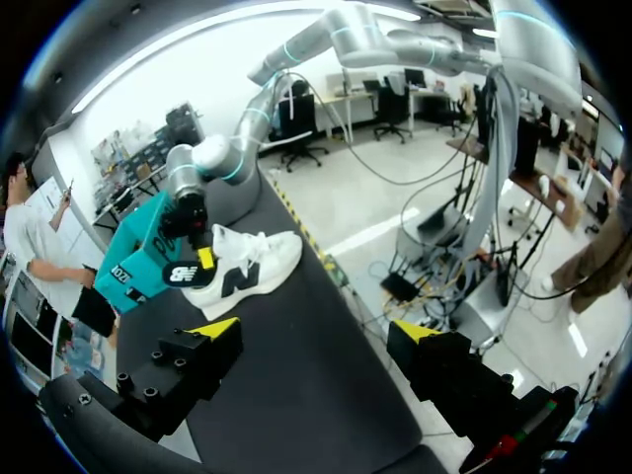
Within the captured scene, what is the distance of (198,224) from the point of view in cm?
40.2

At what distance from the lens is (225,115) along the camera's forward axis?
8.003 ft

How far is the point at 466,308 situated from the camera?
70.9 cm

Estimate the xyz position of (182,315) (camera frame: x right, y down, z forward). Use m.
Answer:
(-0.338, 0.185, 0.424)

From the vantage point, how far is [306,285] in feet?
1.417

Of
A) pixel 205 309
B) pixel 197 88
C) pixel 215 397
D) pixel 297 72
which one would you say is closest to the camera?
pixel 215 397

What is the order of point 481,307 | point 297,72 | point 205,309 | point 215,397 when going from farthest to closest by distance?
point 297,72
point 481,307
point 205,309
point 215,397

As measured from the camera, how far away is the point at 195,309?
43.3 centimetres

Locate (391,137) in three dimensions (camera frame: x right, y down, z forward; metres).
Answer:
(1.238, -1.725, 2.977)

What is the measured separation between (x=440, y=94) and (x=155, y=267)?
15.708 ft

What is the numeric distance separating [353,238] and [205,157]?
1283 mm

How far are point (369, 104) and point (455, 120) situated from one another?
179.3 cm

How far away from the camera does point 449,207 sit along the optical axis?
1097mm

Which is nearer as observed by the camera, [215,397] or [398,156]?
[215,397]

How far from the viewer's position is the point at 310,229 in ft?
5.661

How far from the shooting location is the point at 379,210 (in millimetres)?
1750

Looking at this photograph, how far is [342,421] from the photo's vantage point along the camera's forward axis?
23.3 centimetres

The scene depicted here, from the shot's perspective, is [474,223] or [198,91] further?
[198,91]

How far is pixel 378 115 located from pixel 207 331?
10.937ft

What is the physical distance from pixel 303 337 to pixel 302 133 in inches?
95.95

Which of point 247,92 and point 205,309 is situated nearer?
point 205,309

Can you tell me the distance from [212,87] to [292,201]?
2188mm

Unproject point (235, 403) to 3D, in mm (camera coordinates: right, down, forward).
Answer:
(-145, 289, 270)
